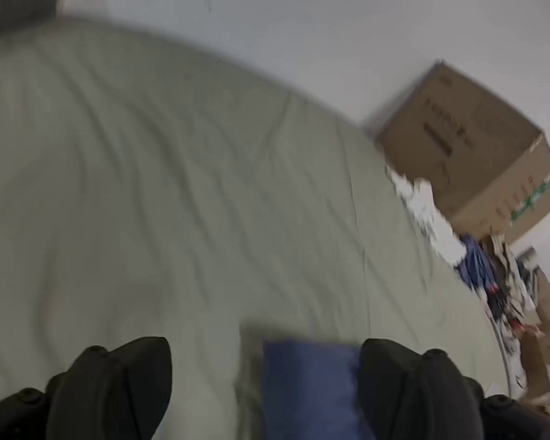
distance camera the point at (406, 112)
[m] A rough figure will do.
1.04 m from the camera.
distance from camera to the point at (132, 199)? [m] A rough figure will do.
Approximately 0.27 m.
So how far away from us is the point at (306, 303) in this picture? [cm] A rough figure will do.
The point at (306, 303) sits about 31 cm away.
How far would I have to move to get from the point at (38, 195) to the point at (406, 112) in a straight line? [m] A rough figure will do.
About 1.26 m.
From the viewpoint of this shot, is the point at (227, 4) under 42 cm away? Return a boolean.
false
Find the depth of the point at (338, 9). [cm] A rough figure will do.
Estimated at 76 cm.
